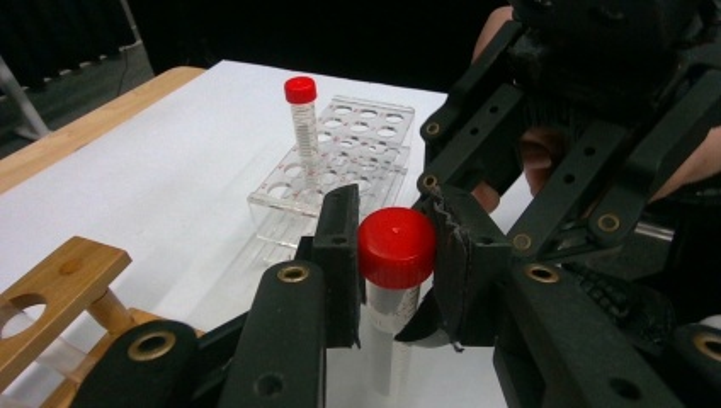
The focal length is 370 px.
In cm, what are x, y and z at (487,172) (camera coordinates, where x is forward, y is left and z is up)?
(14.7, -5.0, 1.3)

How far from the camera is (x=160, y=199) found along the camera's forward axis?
0.346 m

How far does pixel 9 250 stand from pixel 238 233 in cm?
18.3

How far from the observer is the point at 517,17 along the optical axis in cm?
13.3

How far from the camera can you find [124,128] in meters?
0.439

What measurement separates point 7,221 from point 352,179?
1.020 feet

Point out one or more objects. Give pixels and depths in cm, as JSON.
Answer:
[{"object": "red cap", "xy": [395, 247], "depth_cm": 9.8}]

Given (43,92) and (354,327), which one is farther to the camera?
(43,92)

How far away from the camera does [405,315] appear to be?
112 mm

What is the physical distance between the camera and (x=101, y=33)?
2.061 m

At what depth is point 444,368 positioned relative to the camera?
231 mm

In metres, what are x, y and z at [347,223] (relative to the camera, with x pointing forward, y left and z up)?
(0.089, 0.003, -0.005)

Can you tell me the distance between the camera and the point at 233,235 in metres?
0.314

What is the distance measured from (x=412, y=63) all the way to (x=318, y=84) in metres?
0.502

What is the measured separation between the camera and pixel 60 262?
182 mm

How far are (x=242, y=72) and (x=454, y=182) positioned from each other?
51.1 centimetres

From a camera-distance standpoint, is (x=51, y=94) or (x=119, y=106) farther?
(x=51, y=94)

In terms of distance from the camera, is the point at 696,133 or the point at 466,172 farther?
the point at 466,172
